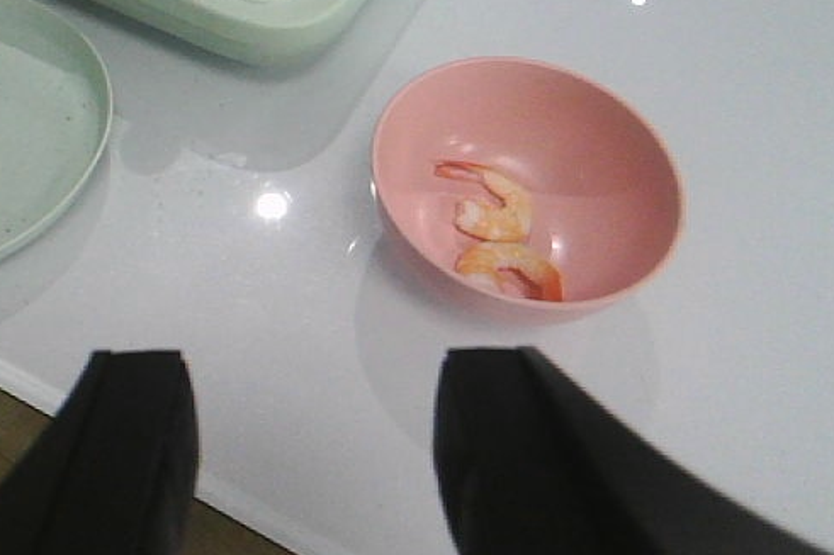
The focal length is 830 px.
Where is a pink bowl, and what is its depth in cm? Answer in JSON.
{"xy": [529, 119], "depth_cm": 41.0}
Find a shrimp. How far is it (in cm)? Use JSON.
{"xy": [498, 218], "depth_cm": 40.2}
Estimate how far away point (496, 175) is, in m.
0.417
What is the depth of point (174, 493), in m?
0.100
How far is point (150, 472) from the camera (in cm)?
9.1
